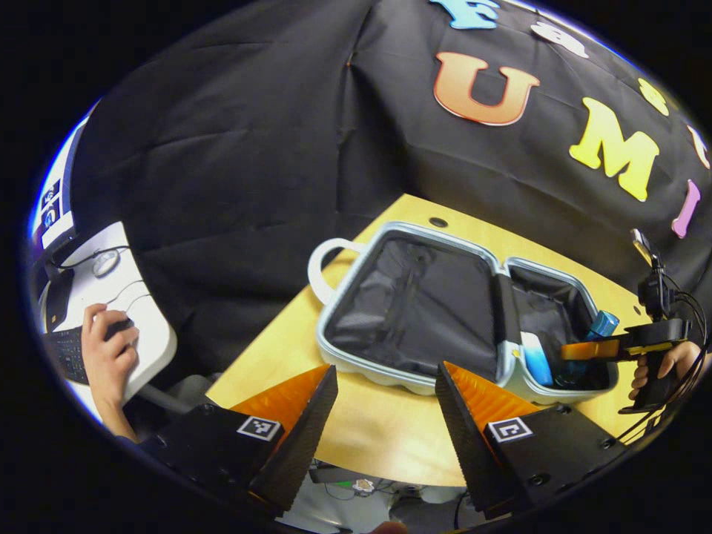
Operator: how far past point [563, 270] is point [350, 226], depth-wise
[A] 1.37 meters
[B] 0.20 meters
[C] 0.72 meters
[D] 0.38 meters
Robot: D
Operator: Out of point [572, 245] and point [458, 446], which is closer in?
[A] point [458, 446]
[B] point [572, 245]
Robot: A
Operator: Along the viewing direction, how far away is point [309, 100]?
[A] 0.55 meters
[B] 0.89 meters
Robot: A
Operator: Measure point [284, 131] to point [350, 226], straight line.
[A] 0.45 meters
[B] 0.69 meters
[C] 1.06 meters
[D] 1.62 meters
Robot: A
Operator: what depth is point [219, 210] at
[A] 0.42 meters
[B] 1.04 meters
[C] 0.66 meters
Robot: C
